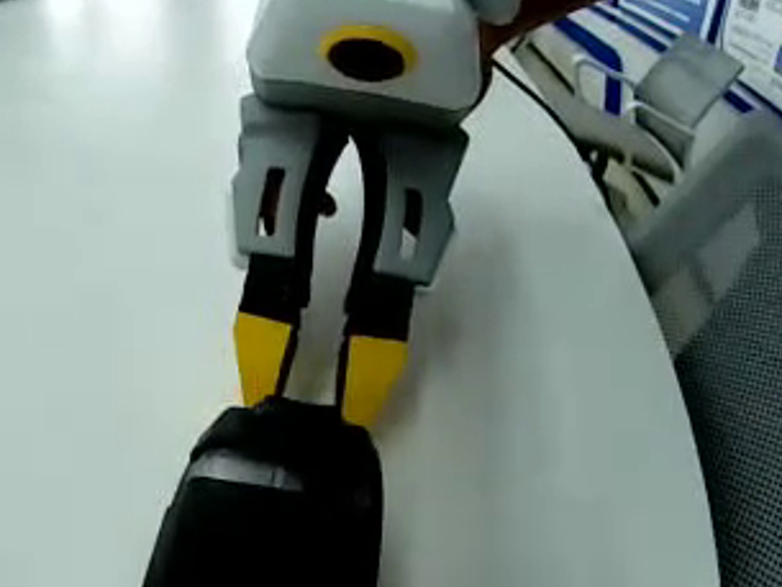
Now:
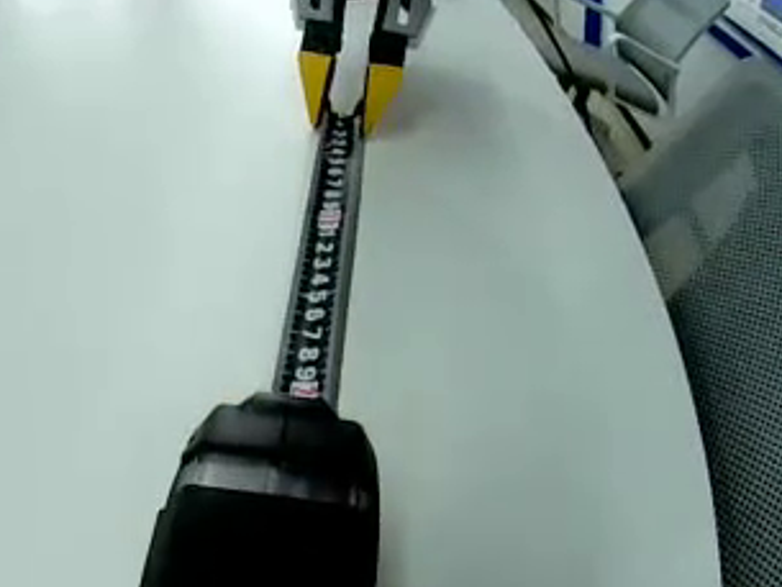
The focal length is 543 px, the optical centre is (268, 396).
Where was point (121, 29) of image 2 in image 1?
[156, 78]
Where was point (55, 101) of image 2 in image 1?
[91, 140]
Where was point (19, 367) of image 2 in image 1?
[43, 380]
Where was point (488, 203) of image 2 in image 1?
[499, 254]
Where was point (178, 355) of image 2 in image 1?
[197, 378]
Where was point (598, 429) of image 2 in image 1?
[601, 465]
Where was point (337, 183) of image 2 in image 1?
moved
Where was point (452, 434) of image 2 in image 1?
[458, 464]
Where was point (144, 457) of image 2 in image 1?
[159, 470]
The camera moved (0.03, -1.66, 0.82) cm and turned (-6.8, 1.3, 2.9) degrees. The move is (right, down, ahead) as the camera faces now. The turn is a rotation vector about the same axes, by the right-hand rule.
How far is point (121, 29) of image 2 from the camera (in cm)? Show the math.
Match in image 1: (156, 78)
Lens distortion: too large to triangulate
Estimated depth ≈ 42.6 cm
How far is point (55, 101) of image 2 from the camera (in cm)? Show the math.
Match in image 1: (91, 140)
Lens distortion: too large to triangulate
Estimated depth ≈ 34.4 cm
